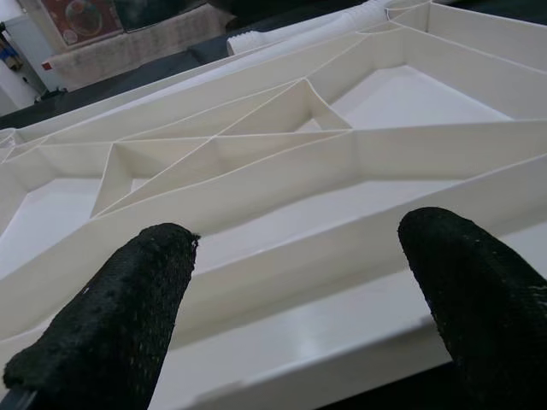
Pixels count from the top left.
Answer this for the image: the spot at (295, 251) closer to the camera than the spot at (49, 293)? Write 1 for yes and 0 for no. 1
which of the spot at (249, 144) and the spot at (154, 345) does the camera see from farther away the spot at (249, 144)
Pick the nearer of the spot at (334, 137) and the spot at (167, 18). the spot at (334, 137)
